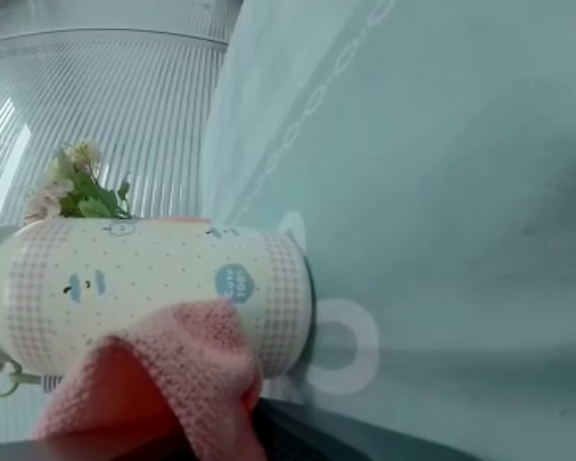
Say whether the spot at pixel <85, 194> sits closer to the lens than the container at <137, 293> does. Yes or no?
No.
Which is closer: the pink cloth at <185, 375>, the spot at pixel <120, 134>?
pink cloth at <185, 375>
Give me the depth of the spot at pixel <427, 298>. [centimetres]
6.2
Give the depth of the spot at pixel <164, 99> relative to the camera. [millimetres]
659
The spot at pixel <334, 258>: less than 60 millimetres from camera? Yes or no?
No.
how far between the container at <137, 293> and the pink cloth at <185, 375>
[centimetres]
4.3
